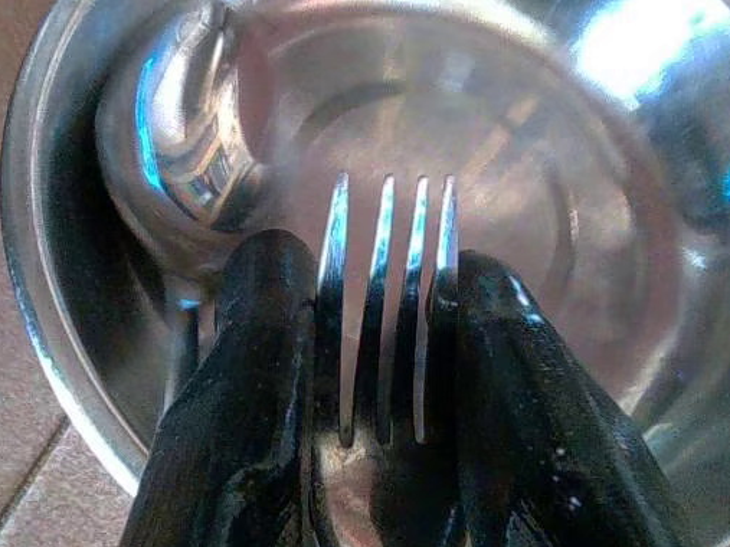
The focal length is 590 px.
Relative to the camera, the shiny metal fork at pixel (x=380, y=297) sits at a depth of 3.5 in.
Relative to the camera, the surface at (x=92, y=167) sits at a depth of 4.5 in.
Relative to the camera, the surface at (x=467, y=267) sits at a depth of 3.5 in.
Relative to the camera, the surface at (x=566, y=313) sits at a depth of 6.0 in.
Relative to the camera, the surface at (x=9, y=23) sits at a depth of 5.4 in.
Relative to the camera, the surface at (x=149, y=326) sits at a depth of 4.5 in.
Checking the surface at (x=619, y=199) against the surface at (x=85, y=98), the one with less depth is the surface at (x=85, y=98).
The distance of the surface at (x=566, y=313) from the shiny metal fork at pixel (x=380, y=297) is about 3.2 in.
